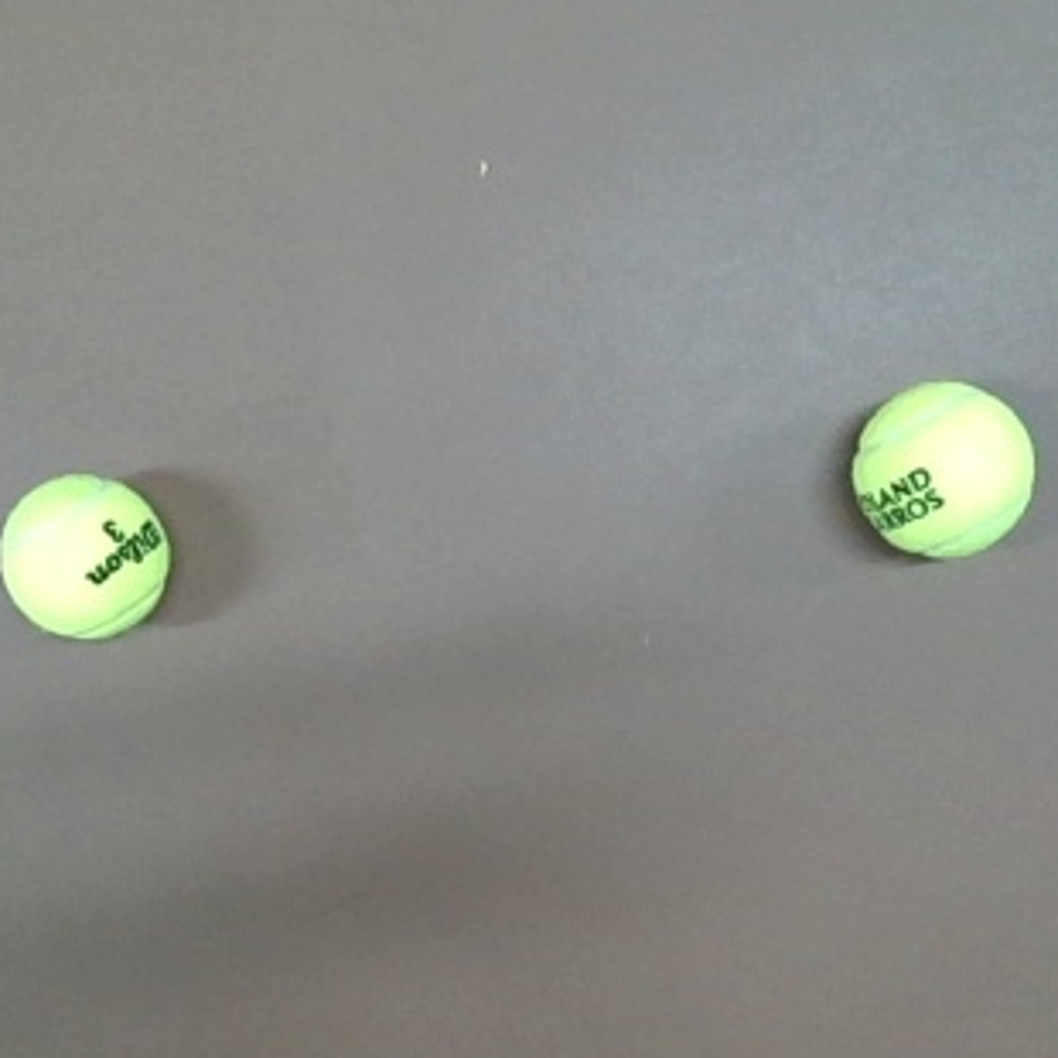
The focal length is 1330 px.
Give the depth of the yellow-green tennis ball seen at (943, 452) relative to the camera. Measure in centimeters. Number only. 49.4
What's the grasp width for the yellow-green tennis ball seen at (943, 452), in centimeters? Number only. 6.5
